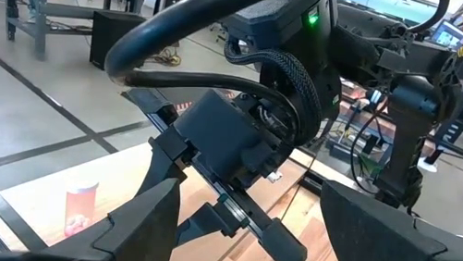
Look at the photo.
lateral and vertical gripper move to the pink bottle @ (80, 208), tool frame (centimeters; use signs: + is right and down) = [-13.9, 8.7]
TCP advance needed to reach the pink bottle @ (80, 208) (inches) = 4.9
